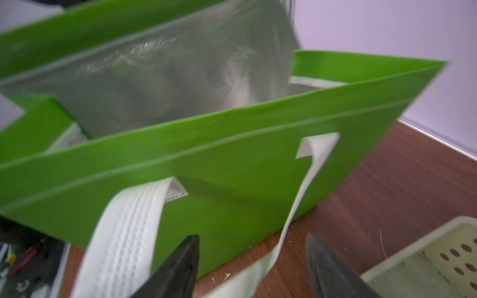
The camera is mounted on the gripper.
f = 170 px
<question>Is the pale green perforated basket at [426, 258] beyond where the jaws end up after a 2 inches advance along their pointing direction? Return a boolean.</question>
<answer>True</answer>
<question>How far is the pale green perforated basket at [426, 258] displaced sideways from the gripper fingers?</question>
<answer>9.0 inches right.</answer>
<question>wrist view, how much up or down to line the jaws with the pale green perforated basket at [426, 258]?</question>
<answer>4.8 inches down.</answer>
